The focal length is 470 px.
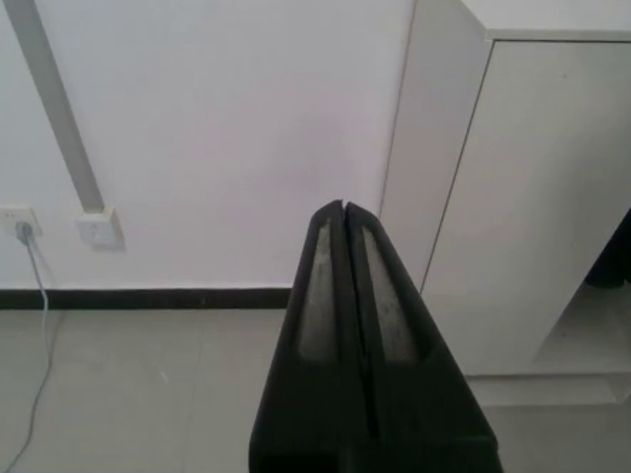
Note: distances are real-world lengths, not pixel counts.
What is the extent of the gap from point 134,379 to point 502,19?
90.2 centimetres

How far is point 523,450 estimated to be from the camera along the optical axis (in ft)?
2.927

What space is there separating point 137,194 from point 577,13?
0.717 m

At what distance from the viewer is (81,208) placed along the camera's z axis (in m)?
0.865

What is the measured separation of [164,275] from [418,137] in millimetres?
628

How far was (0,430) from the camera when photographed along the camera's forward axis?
88.0 cm

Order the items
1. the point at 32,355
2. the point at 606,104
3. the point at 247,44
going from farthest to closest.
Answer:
1. the point at 32,355
2. the point at 247,44
3. the point at 606,104

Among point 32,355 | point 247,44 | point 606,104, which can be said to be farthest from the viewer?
point 32,355

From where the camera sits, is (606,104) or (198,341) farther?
(198,341)

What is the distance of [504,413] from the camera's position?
0.937 m

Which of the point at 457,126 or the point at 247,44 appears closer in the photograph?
the point at 457,126

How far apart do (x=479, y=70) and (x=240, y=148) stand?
46.1 centimetres

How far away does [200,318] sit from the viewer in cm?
105.9

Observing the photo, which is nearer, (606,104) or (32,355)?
(606,104)

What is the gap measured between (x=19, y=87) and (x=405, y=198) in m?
0.613

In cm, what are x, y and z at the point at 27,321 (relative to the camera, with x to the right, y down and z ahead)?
(-65.1, 19.2, 104.1)

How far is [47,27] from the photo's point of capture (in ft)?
2.123

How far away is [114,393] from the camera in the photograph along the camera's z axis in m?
0.933

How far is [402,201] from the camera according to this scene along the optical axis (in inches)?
28.30

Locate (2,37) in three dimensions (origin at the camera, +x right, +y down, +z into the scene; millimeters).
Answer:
(-446, -283, 653)

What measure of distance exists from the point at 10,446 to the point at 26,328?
0.860 ft

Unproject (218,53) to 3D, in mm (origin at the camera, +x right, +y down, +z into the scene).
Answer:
(-143, -269, 684)

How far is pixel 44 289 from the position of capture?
3.325 ft
